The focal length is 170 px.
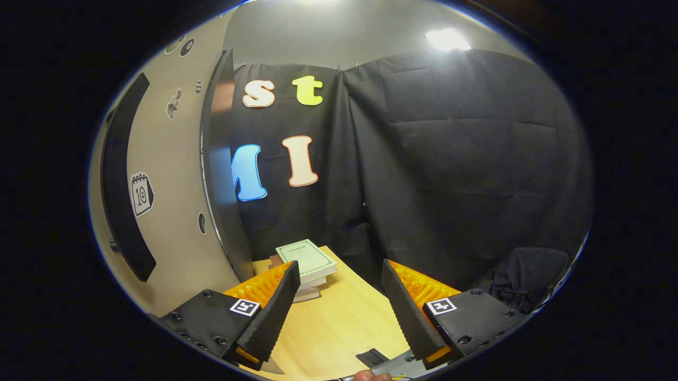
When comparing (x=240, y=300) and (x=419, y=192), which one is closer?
(x=240, y=300)

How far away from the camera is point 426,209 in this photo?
77.9cm

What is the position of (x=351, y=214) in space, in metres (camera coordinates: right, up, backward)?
(0.068, -0.134, -0.995)

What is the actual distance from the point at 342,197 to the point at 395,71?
933 millimetres

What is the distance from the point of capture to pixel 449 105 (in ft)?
1.896

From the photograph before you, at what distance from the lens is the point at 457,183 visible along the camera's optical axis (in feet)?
2.167

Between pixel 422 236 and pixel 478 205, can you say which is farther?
pixel 422 236

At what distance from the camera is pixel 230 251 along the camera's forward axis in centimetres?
32.5

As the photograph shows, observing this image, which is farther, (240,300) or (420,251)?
(420,251)

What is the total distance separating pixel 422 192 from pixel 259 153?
83.9 centimetres

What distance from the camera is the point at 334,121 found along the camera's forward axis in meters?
0.931

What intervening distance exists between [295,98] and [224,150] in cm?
62.8

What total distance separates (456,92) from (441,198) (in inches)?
24.58

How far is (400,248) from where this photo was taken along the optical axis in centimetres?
88.0

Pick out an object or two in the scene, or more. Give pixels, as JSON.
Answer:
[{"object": "open cabinet door", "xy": [175, 174]}]

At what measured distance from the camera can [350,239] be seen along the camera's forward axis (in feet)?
3.425

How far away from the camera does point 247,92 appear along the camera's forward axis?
64.2 centimetres

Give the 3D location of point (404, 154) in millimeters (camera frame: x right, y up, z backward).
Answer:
(330, 229, -793)
